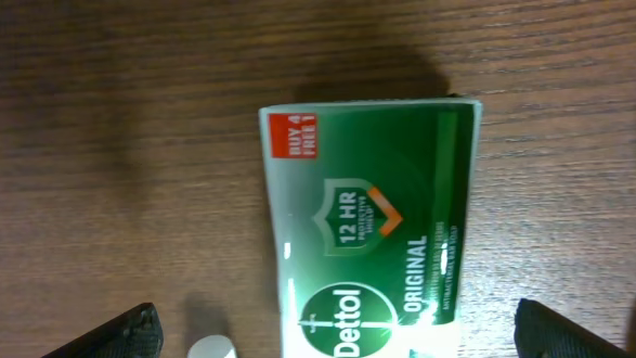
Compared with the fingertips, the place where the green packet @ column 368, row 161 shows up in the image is higher.
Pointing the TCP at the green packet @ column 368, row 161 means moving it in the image up.
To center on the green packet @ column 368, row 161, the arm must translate right.
